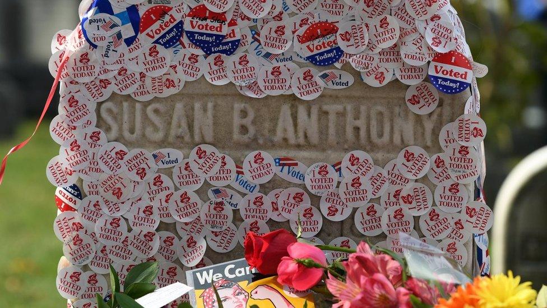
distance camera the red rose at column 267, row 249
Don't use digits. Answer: one hundred five centimetres
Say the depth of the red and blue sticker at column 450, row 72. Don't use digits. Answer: one hundred fourteen centimetres
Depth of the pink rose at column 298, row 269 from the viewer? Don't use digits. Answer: ninety-nine centimetres
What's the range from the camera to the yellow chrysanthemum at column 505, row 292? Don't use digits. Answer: eighty-nine centimetres
